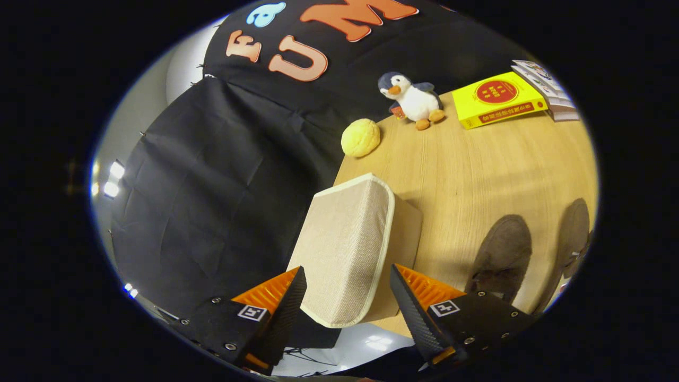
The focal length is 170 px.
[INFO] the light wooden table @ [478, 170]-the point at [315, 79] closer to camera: The light wooden table @ [478, 170]
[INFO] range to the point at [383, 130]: 64 cm
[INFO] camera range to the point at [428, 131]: 44 cm
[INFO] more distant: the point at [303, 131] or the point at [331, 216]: The point at [303, 131]
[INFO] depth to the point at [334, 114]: 98 cm
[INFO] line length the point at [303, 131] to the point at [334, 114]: 23 cm
